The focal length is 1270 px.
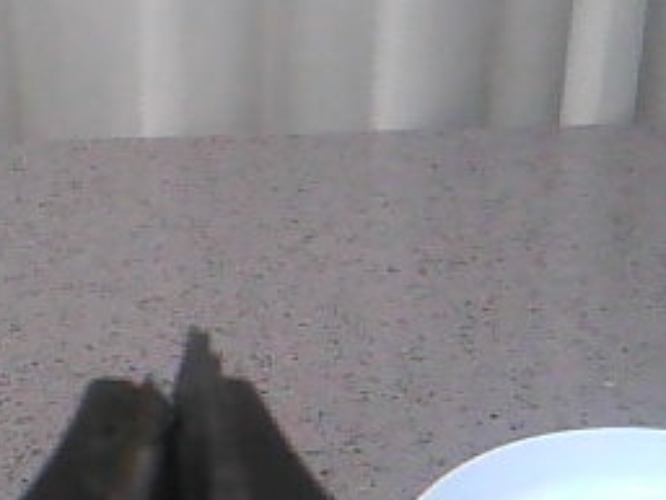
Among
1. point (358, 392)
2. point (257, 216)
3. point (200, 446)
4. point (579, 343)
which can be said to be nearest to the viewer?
point (200, 446)

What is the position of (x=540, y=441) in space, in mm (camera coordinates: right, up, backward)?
(69, -64, -445)

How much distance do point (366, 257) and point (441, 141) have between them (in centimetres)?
14.8

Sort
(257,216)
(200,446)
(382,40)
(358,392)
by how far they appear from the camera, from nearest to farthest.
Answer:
(200,446)
(358,392)
(257,216)
(382,40)

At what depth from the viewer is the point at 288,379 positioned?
507 millimetres

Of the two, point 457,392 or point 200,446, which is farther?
point 457,392

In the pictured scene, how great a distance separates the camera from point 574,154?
711 mm

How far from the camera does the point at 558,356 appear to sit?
1.737 feet

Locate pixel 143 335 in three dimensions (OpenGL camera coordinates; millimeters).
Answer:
(-79, -36, -531)

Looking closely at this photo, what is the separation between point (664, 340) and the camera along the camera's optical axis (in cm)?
54.2

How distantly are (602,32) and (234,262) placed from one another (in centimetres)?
27.0

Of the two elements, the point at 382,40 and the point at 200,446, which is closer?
the point at 200,446

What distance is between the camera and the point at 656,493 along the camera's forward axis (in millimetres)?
446

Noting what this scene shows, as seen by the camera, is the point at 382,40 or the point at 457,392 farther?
the point at 382,40

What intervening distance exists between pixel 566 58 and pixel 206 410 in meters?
0.67

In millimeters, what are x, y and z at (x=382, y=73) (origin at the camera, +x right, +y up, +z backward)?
(28, 101, -729)

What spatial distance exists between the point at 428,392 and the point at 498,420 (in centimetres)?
3.0

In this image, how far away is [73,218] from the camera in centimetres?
62.7

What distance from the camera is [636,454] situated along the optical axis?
450 millimetres

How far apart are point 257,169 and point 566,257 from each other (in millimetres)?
173

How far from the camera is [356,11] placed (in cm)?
71.7

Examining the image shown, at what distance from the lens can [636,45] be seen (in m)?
0.74

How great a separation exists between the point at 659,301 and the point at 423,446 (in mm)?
153
